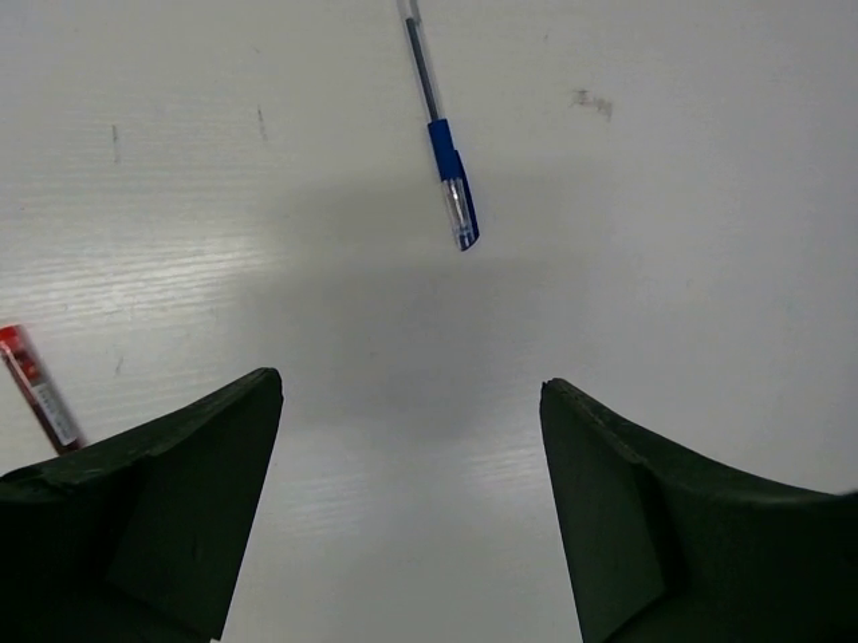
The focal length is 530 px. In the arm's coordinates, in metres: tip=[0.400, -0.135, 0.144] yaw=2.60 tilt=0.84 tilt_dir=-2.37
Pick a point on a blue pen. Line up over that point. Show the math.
Blue pen: at (453, 180)
Spot straight below the gripper: (351, 340)
Error right in the picture ≈ 0.051 m
Error up in the picture ≈ 0.082 m
Picture right, in the arm's axes = (cos(yaw), sin(yaw)) = (cos(2.60), sin(2.60)) = (-0.857, 0.516)
Picture up, in the arm's axes = (-sin(yaw), cos(yaw)) = (-0.516, -0.857)
Move = error right × picture right + error up × picture up = 0.051 × (-0.857, 0.516) + 0.082 × (-0.516, -0.857) = (-0.086, -0.044) m
New position = tip + move = (0.400, -0.135) + (-0.086, -0.044) = (0.314, -0.179) m
Distance to move = √((-0.086)² + (-0.044)²) = 0.097 m
Lined up to begin with (within 0.02 m)? 0.097 ≥ 0.02, so no
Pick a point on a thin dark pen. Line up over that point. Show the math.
Thin dark pen: at (409, 20)
Spot straight below the gripper: (351, 340)
Error right in the picture ≈ 0.027 m
Error up in the picture ≈ 0.157 m
Picture right, in the arm's axes = (cos(yaw), sin(yaw)) = (cos(2.60), sin(2.60)) = (-0.857, 0.516)
Picture up, in the arm's axes = (-sin(yaw), cos(yaw)) = (-0.516, -0.857)
Move = error right × picture right + error up × picture up = 0.027 × (-0.857, 0.516) + 0.157 × (-0.516, -0.857) = (-0.104, -0.121) m
New position = tip + move = (0.400, -0.135) + (-0.104, -0.121) = (0.296, -0.256) m
Distance to move = √((-0.104)² + (-0.121)²) = 0.160 m
Lined up to begin with (within 0.02 m)? 0.160 ≥ 0.02, so no
